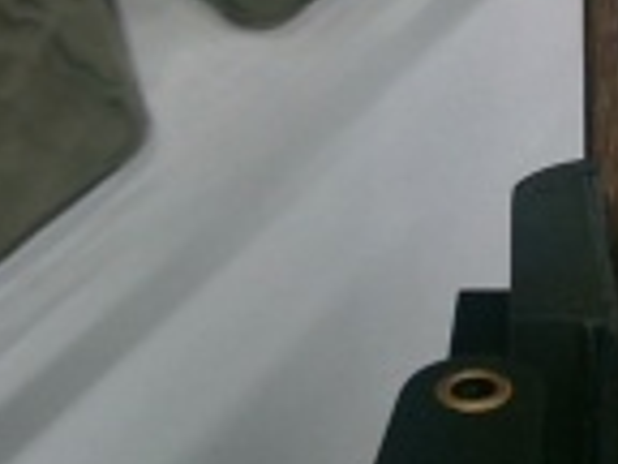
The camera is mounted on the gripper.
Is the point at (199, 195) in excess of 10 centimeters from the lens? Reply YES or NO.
YES.
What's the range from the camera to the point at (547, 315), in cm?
Roughly 7.6 centimeters from the viewpoint.
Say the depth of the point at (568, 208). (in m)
It's roughly 0.092 meters from the lens.
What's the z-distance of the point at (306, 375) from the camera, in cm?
Depth: 17.8 centimeters.
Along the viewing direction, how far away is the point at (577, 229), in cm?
8.8 centimeters from the camera.
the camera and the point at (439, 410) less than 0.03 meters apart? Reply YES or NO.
NO.
